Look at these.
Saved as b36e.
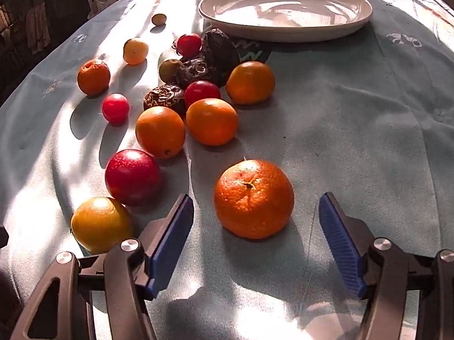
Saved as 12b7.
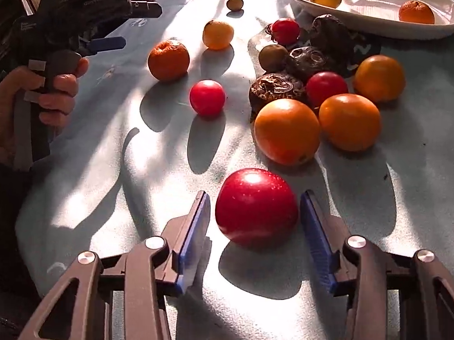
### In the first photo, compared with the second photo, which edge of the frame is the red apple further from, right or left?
right

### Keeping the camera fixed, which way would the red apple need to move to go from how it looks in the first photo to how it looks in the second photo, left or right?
right

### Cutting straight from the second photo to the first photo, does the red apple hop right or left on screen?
left

